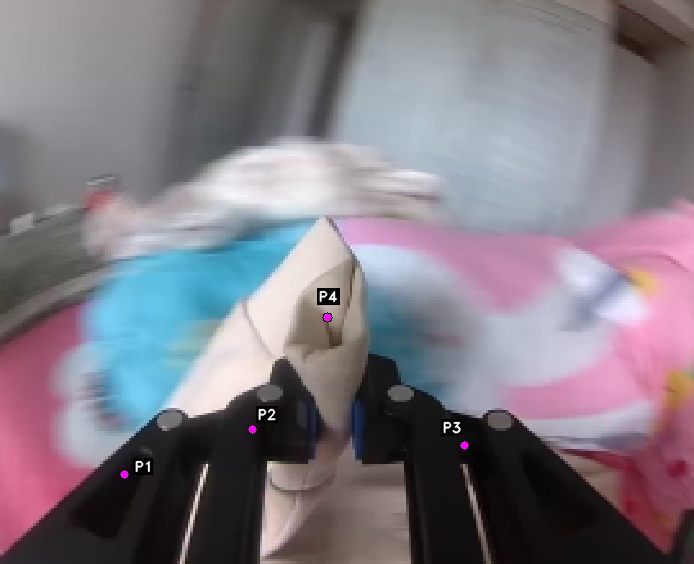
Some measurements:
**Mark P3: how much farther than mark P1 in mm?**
21 millimetres

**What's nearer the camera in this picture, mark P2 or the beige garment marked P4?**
mark P2

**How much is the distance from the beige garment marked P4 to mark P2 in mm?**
52 millimetres

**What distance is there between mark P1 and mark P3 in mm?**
80 millimetres

